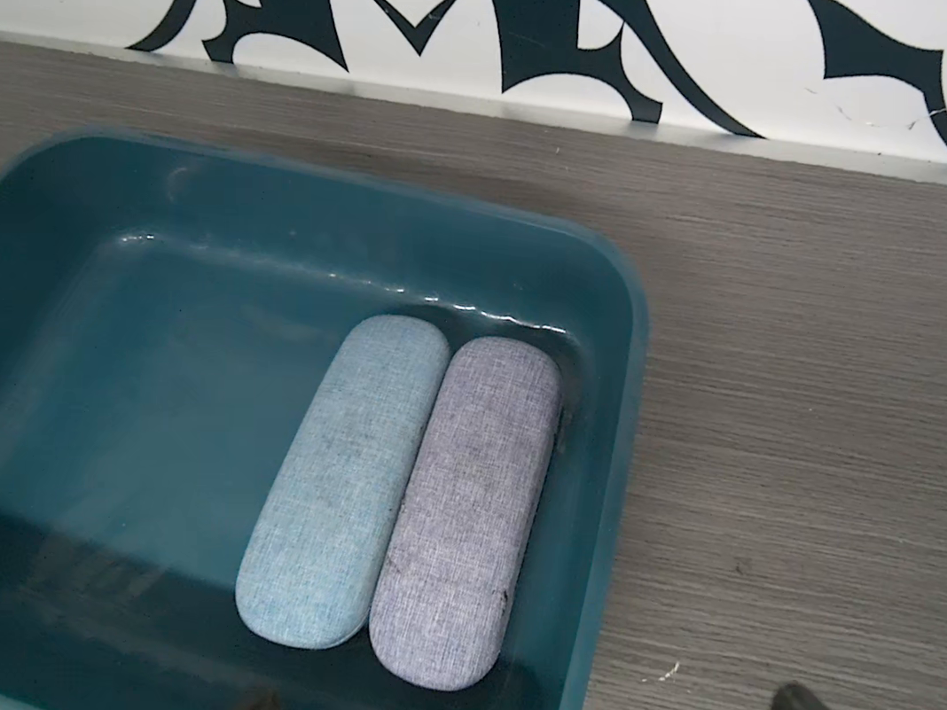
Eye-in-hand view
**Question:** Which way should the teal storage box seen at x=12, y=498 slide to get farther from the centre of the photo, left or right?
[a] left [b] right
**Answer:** a

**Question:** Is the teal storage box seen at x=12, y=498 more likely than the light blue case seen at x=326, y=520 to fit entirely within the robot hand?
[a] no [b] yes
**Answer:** a

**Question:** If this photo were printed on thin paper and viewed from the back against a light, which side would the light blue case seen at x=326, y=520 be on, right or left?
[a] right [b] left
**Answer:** a

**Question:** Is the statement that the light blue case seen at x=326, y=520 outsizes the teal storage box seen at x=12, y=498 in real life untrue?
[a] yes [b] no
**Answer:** a

